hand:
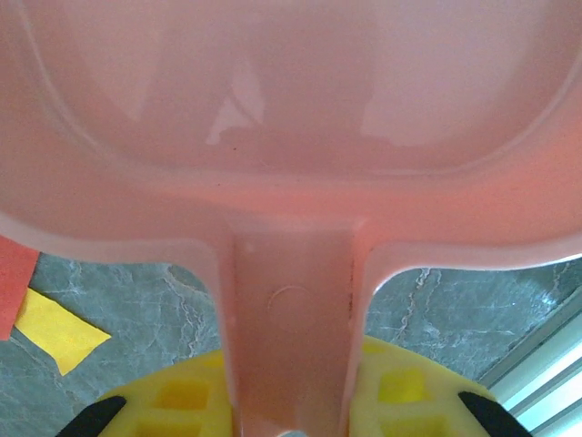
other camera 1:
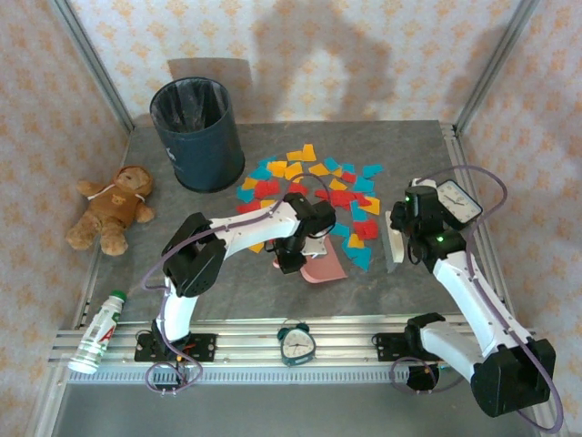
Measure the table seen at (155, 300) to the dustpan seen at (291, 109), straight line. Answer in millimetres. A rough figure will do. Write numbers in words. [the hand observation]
one hundred ten millimetres

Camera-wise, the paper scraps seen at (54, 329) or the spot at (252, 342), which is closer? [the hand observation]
the spot at (252, 342)

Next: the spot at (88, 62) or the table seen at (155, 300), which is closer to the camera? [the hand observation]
the spot at (88, 62)

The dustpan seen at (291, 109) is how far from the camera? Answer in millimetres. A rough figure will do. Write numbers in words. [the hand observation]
eighty-one millimetres

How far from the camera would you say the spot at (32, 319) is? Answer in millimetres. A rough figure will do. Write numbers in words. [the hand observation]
one hundred fifty-eight millimetres

